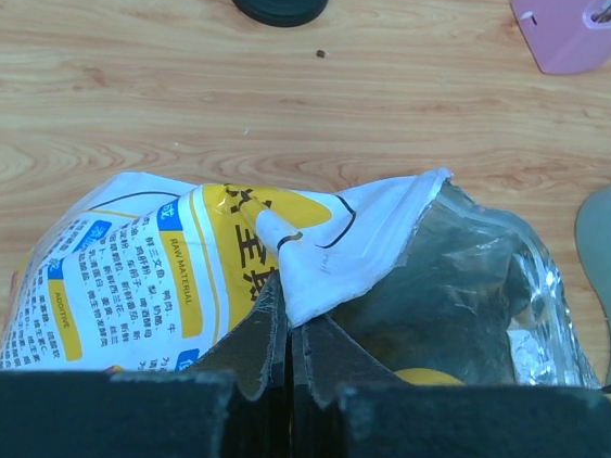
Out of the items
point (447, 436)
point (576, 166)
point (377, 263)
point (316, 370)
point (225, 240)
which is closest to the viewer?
point (447, 436)

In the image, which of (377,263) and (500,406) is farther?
(377,263)

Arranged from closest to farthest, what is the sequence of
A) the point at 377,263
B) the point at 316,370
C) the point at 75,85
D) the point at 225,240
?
the point at 316,370, the point at 377,263, the point at 225,240, the point at 75,85

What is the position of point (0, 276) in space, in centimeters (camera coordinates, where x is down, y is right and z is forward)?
(3.7, -23.8, 35.7)

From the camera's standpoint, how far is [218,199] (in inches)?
6.29

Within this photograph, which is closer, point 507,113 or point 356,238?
point 356,238

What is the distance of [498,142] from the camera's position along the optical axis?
487 mm

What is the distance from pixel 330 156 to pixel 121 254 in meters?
0.31

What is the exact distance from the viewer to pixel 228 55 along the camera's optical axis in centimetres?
45.6

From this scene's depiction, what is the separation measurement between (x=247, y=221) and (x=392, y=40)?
41.3 centimetres

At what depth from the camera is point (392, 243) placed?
0.443ft

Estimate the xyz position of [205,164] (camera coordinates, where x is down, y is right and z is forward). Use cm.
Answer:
(-5.8, -8.9, 41.8)

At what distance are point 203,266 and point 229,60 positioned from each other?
13.82 inches

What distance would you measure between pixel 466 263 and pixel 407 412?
0.476 feet

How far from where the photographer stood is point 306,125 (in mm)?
449

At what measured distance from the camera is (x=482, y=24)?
0.53 m

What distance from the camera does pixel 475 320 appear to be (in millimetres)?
171

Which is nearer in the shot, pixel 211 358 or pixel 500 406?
pixel 500 406

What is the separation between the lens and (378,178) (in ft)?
1.47

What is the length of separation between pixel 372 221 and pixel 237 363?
0.07 meters

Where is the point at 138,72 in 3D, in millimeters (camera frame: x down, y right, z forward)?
(-146, -156, 432)

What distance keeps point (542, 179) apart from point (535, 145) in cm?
3.8

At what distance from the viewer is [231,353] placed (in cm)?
8.9
